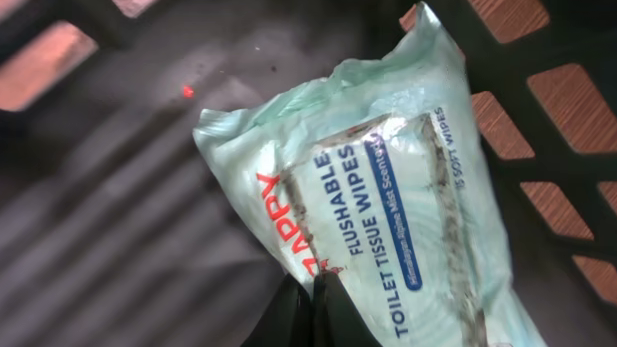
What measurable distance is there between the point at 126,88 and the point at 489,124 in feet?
0.362

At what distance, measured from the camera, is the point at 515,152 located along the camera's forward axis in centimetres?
9.9

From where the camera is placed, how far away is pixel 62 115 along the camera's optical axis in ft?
0.305

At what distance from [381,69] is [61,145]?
9.4 centimetres

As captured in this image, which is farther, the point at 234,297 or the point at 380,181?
the point at 234,297

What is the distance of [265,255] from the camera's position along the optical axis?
0.363 feet

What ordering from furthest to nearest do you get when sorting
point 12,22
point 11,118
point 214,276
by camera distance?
1. point 214,276
2. point 11,118
3. point 12,22

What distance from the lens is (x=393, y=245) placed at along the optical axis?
0.085 meters

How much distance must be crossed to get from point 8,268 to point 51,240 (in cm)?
1.3

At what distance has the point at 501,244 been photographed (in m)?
0.096

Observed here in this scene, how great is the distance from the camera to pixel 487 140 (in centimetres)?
10.4

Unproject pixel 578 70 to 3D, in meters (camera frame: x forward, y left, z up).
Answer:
(0.068, -0.058, 0.022)

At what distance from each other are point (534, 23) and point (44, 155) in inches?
5.14

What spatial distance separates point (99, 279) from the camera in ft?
0.329

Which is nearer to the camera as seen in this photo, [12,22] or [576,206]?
[12,22]

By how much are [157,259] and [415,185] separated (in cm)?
8.2

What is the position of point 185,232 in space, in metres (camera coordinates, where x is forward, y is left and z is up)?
(0.105, 0.040, -0.019)

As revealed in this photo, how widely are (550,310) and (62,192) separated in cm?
18.4

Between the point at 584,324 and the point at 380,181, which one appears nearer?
the point at 380,181

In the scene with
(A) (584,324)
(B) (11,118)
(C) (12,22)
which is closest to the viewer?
(C) (12,22)

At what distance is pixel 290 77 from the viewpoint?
0.356 ft

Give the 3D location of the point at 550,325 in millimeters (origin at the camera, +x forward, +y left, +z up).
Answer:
(133, -102, -64)

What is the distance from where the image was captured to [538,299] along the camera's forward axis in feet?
0.428
